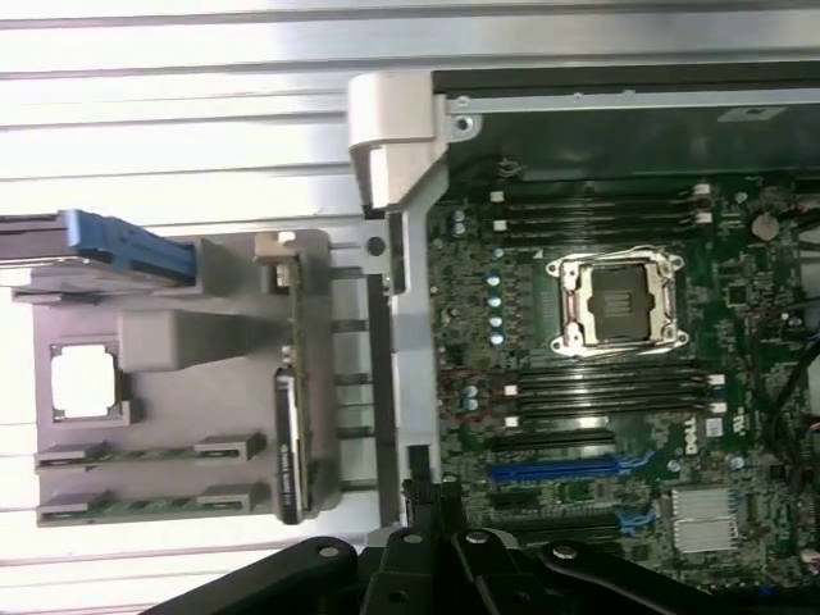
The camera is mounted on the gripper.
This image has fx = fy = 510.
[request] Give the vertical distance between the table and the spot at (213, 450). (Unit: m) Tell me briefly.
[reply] Its height is 0.017 meters.
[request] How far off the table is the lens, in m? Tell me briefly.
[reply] It's 0.374 meters up.
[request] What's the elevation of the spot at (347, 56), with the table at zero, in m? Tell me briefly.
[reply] Its height is 0.000 meters.
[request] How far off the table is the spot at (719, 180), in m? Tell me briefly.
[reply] It's 0.015 meters up.
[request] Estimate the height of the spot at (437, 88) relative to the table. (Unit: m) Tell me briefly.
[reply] Its height is 0.166 meters.
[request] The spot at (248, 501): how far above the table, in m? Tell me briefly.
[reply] It's 0.019 meters up.
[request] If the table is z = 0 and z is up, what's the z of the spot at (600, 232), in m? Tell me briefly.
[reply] Its height is 0.016 meters.
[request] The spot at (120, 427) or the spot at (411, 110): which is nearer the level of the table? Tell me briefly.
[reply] It's the spot at (120, 427).
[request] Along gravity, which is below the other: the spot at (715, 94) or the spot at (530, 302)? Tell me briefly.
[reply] It's the spot at (530, 302).
